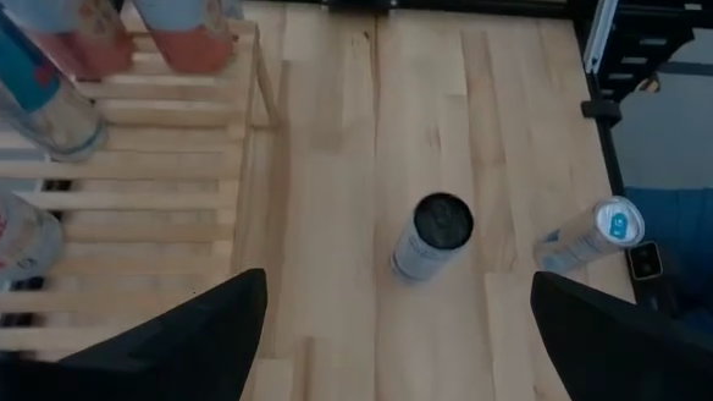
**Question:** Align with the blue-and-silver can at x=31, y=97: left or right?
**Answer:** Left

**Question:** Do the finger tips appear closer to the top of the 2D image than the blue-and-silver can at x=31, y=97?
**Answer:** No

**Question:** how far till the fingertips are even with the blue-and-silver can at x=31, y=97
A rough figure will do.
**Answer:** Approximately 18cm

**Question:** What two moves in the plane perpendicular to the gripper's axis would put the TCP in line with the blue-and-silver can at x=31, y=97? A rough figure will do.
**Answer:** 24cm left / 5cm up

